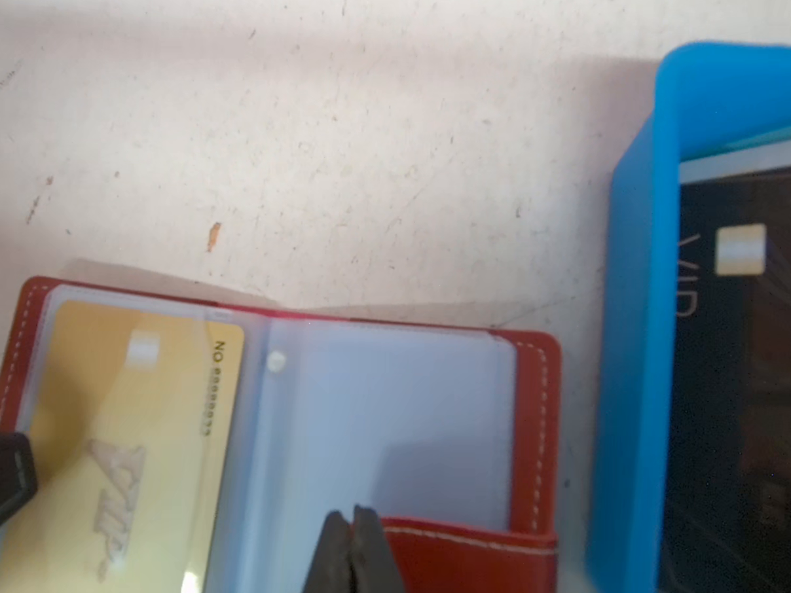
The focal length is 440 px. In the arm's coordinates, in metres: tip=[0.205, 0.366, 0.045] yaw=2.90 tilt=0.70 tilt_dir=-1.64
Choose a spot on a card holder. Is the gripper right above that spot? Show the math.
Card holder: pixel (389, 409)
Where the gripper would land: (358, 495)
Offset right in the picture ≈ 0.011 m
Offset up in the picture ≈ 0.023 m
Picture right, in the arm's axes = (cos(yaw), sin(yaw)) = (cos(2.90), sin(2.90)) = (-0.971, 0.239)
Picture up, in the arm's axes = (-sin(yaw), cos(yaw)) = (-0.239, -0.971)
Move = offset right · picture right + offset up · picture up = 0.011 · (-0.971, 0.239) + 0.023 · (-0.239, -0.971) = (-0.016, -0.020) m
Goal = tip + move = (0.205, 0.366) + (-0.016, -0.020) = (0.189, 0.346) m
Length of the move = √((-0.016)² + (-0.020)²) = 0.026 m
Lined up (within 0.02 m)? 0.026 ≥ 0.02, so no
